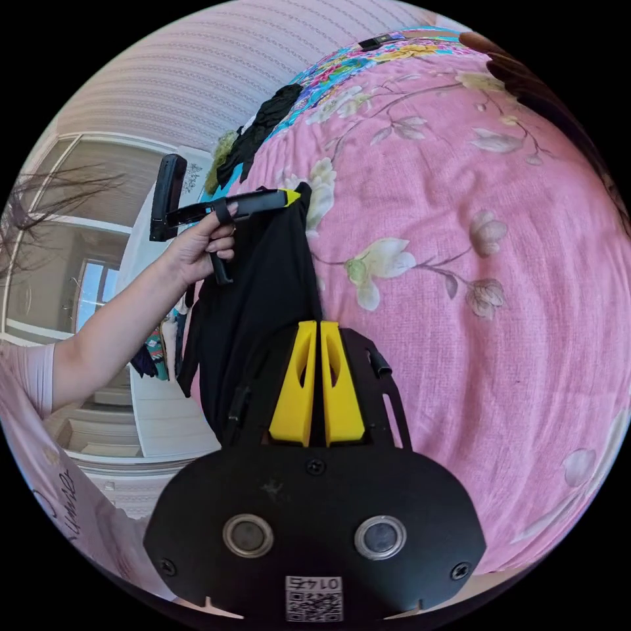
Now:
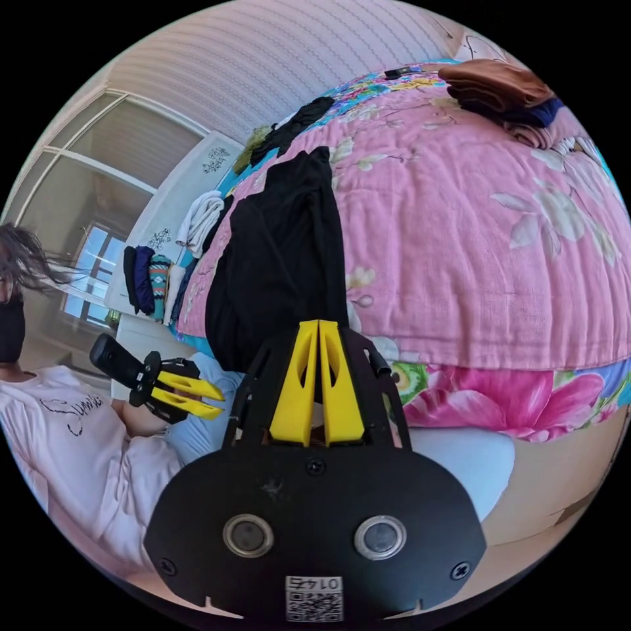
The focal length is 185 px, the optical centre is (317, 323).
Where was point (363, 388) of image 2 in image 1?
on the gripper
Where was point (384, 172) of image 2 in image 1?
[410, 332]
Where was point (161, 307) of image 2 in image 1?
[163, 368]
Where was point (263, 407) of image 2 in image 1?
on the gripper
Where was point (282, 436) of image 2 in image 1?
on the gripper
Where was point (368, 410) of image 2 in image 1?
on the gripper
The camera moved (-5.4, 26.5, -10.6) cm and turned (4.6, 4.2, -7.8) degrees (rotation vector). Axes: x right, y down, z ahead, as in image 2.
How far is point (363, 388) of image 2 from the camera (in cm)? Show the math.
Same point in image 1: it moves with the camera, so can't triangulate
Depth by eye: about 7.4 cm
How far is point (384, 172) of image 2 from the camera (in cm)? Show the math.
Same point in image 1: (410, 332)
Lens distortion: too large to triangulate
Depth by eye: about 22.7 cm
